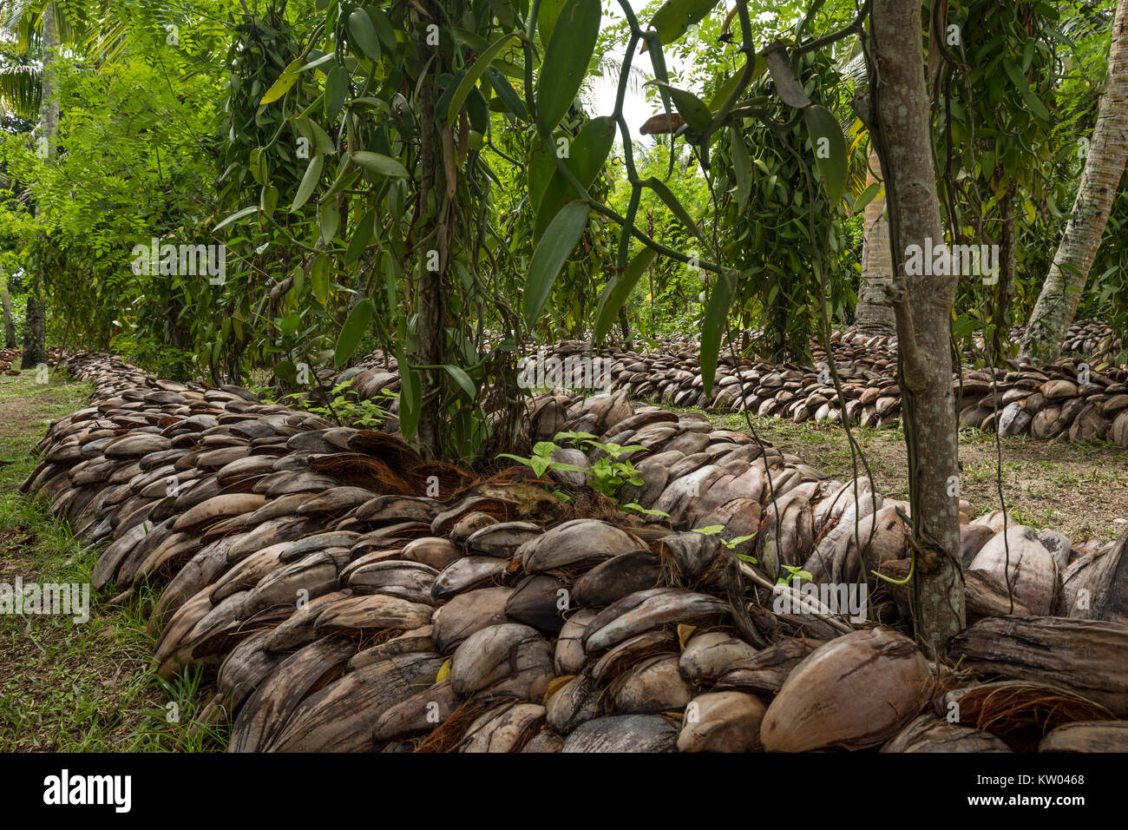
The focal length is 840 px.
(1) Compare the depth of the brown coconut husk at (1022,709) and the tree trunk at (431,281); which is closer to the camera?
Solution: The brown coconut husk sits closer.
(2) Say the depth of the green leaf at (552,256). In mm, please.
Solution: The depth is 950 millimeters.
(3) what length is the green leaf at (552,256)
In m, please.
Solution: About 0.149 meters, I think.
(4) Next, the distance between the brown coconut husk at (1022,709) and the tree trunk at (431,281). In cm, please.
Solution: 167.6 centimeters or so.
